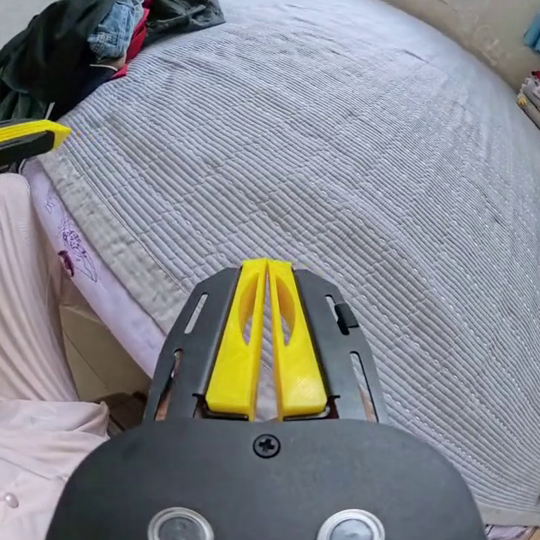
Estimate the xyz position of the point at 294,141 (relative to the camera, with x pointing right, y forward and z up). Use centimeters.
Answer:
(4.1, 35.1, 20.7)

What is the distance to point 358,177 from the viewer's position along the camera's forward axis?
34.4 centimetres

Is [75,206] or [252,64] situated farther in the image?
[252,64]

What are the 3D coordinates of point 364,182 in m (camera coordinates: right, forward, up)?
(0.151, 0.344, 0.137)

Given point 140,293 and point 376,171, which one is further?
point 376,171

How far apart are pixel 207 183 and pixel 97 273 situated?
19.4 centimetres

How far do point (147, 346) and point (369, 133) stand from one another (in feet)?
1.642

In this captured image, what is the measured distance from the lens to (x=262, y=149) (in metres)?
0.336

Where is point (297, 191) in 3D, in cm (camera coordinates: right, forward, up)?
(3.9, 32.1, 11.0)

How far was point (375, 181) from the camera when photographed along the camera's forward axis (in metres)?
0.349

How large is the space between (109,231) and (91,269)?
5.8cm

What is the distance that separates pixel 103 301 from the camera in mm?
263

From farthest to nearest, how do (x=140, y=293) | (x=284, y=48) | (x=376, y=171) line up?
1. (x=284, y=48)
2. (x=376, y=171)
3. (x=140, y=293)

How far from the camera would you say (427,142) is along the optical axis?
412 mm

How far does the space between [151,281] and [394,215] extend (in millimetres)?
357

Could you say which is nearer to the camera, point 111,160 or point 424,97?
point 111,160

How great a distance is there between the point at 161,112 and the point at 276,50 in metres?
0.368

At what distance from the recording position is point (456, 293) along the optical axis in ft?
1.010

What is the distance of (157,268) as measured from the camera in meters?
0.274

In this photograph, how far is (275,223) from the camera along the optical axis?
1.008 ft

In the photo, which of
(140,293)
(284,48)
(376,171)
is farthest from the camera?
(284,48)

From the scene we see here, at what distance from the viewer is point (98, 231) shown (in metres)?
0.278

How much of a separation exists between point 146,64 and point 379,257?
63.6cm
